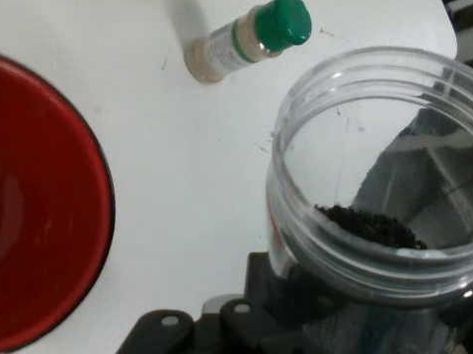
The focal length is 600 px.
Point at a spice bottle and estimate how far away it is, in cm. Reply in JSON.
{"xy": [275, 27], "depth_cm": 40.6}
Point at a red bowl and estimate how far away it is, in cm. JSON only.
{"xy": [31, 191], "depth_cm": 35.2}
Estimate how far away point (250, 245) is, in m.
0.492
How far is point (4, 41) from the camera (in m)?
0.370
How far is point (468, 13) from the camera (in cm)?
121.0
